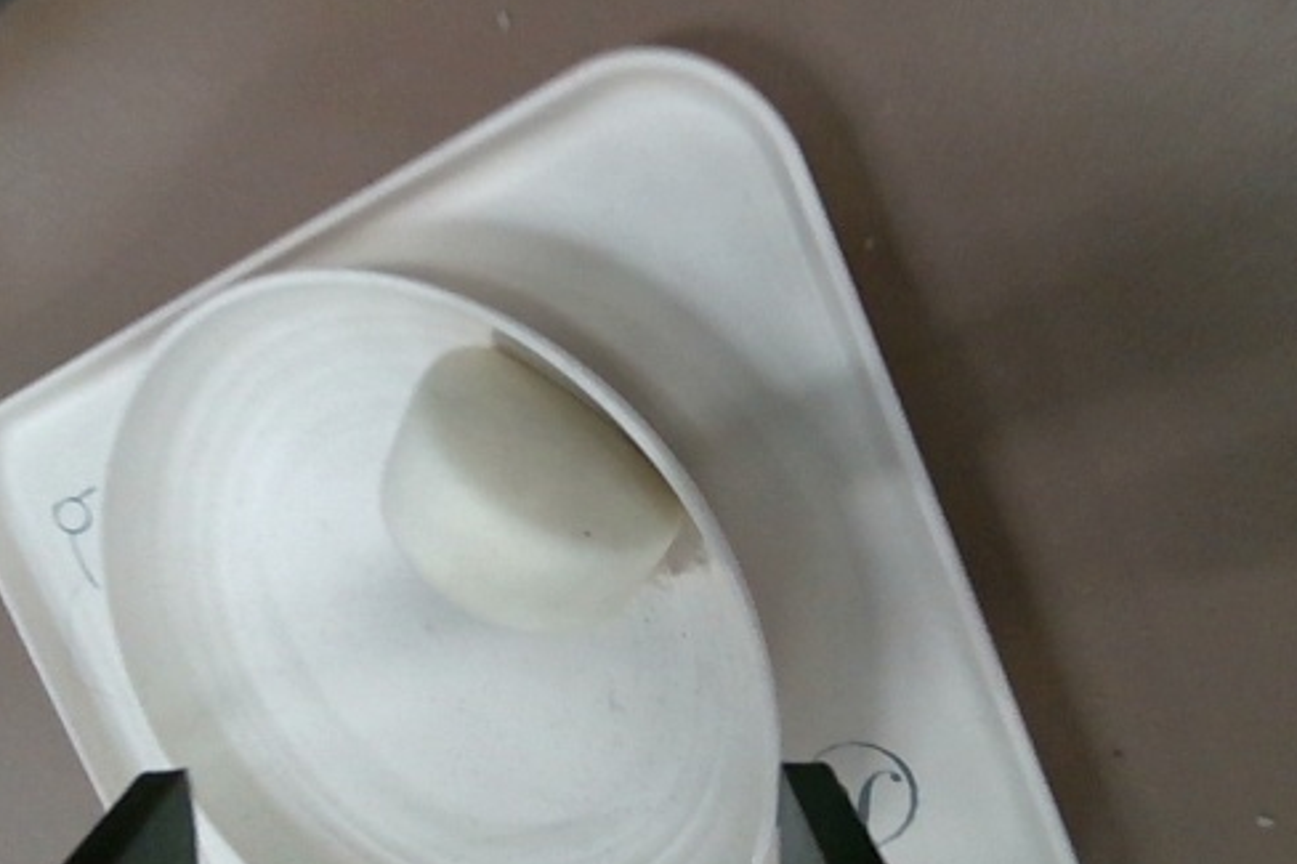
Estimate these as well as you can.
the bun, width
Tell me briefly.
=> The bun: about 2.5 inches.
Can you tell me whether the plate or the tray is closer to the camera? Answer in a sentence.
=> The nearer one is the tray.
